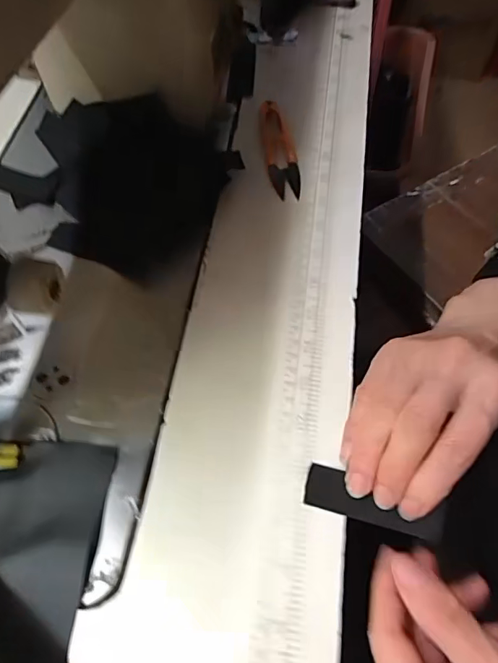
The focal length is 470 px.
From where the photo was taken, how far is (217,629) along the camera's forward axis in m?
0.229

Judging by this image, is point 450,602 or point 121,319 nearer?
point 450,602

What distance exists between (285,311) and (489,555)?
25.2cm

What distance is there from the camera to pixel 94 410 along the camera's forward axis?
28.3 cm

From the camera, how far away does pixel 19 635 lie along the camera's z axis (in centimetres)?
22.0

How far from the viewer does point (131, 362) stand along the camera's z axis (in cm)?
29.9

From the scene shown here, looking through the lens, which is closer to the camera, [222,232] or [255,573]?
[255,573]

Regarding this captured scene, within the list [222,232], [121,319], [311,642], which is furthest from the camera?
[222,232]

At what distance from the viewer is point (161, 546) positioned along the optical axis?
247 mm

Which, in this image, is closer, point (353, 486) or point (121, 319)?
point (353, 486)

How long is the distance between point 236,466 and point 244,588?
0.061m

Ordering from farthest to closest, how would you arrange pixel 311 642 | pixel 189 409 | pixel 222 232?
pixel 222 232 > pixel 189 409 > pixel 311 642

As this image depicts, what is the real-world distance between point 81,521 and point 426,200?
650mm

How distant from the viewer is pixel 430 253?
0.670 metres

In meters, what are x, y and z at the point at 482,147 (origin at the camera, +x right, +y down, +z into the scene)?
(0.796, -0.627, 1.639)

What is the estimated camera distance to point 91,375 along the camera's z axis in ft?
0.964

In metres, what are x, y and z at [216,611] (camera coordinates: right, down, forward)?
(-0.017, 0.139, 0.233)

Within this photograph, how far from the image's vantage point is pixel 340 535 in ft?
0.821

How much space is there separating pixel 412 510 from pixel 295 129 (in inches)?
12.00

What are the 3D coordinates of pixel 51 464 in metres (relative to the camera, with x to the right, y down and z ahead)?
(-0.111, 0.075, 0.264)

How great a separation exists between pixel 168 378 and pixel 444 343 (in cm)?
16.1

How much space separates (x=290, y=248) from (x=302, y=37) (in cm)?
25.5

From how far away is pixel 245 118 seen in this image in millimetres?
411
